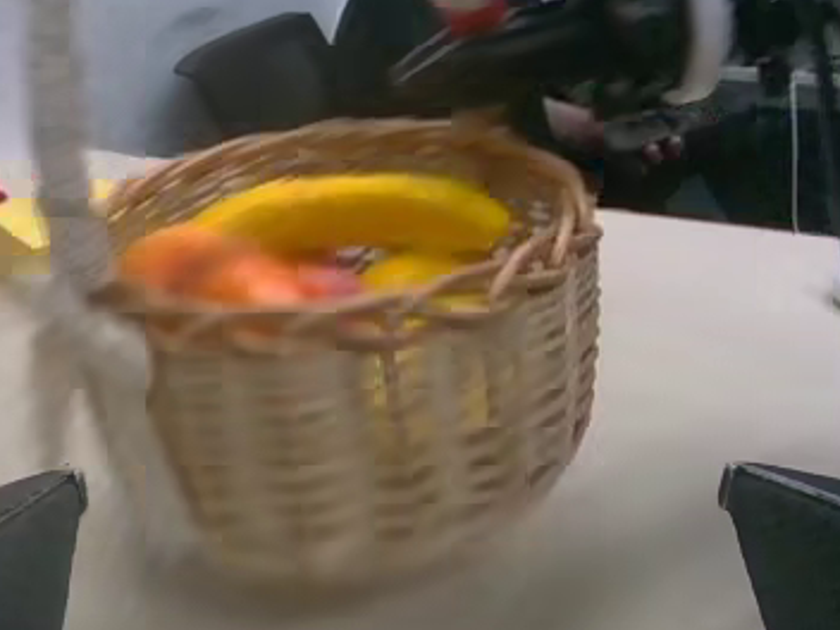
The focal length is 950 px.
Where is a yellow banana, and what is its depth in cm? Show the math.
Position in the image: (354, 211)
Opposite edges: (201, 212), (509, 216)
Size in the image = √((509 − 201)² + (216 − 212)²) = 308 px
Actual size ≈ 11.4 cm
Distance from the camera = focal length × actual size / size in the image = 950 × 11.4 / 308 = 35.2 cm
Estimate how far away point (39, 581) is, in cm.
8.7
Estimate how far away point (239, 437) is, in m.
0.269
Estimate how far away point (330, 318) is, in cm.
24.8
